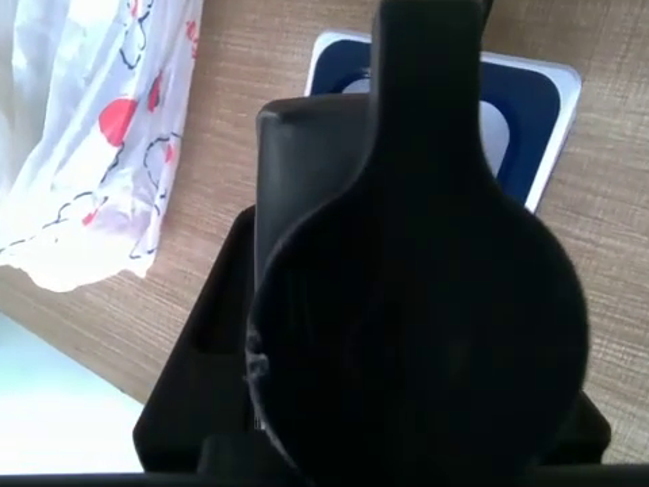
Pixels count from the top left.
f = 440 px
Q1. Where along the depth axis is the spot at 189,246, counting from the camera? Round it. Tell me briefly.
A1. I'd estimate 29 centimeters.

Q2. Depth reading at the spot at 588,196? Round it. Tell me briefly.
A2. That's 19 centimeters.

Q3. How far into the scene is the spot at 33,184, counting from the camera? Round it. Tell me briefly.
A3. Looks like 23 centimeters.

Q4. Depth of the spot at 146,226 from the viewer? Round it. Tell me briefly.
A4. Looks like 27 centimeters.

